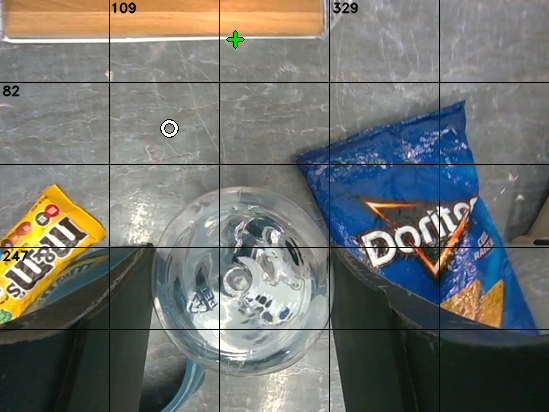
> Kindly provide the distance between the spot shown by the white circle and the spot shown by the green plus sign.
around 10.9 cm
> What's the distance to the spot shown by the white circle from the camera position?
around 34.8 cm
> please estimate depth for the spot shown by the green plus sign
around 35.9 cm
